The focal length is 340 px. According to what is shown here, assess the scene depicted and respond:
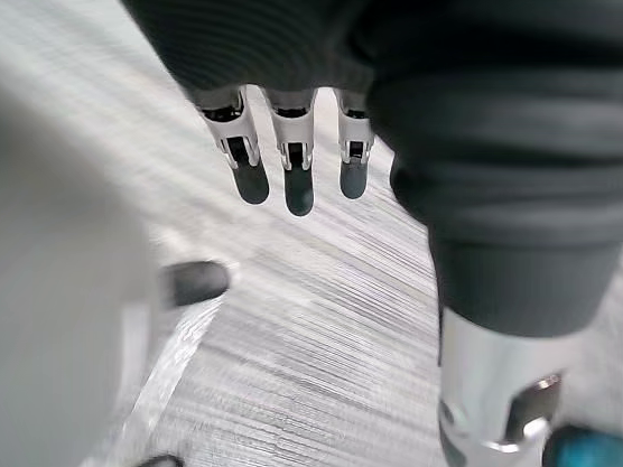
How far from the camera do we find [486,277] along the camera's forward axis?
3.48 inches

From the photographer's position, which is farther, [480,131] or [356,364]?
[356,364]

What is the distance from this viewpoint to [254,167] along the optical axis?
168mm

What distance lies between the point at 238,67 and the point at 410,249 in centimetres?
62.2

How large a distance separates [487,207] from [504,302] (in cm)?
3.1

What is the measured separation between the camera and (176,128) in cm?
56.5

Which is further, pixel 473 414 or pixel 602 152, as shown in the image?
pixel 473 414

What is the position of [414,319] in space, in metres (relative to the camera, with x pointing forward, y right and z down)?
(0.636, 0.200, 0.168)

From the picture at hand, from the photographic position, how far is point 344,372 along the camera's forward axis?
0.58m

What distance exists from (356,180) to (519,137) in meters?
0.12

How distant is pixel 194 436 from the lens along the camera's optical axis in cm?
49.2

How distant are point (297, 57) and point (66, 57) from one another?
2.052 feet

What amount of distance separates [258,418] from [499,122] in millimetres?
566

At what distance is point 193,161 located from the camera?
1.849 ft

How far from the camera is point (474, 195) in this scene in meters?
0.08

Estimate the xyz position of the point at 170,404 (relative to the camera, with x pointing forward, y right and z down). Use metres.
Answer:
(0.489, -0.203, 0.250)

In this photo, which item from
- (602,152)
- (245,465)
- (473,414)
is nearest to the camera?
(602,152)

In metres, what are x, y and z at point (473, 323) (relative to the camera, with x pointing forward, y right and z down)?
(0.099, 0.049, 0.027)

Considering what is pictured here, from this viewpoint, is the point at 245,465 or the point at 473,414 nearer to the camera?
the point at 473,414

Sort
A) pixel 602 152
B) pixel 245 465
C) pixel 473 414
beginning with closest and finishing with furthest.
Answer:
pixel 602 152
pixel 473 414
pixel 245 465

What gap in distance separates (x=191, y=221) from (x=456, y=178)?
0.52 m

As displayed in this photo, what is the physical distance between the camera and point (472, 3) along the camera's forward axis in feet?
0.19

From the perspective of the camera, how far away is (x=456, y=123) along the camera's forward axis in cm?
7.0
